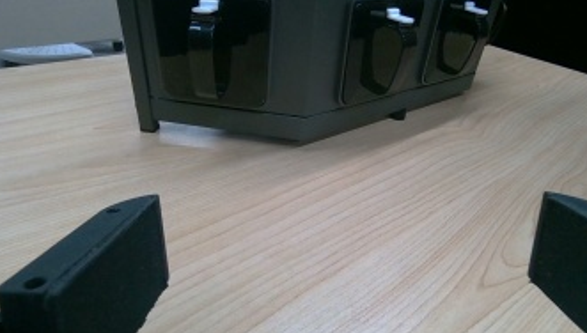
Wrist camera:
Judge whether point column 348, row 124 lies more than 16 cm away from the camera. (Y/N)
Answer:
Y
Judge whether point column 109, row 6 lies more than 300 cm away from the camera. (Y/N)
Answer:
N
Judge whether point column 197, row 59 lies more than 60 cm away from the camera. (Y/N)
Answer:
N
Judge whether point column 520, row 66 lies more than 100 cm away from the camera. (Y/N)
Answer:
N
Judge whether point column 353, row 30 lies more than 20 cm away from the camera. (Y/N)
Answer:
Y
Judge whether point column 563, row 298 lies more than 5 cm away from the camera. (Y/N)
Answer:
Y
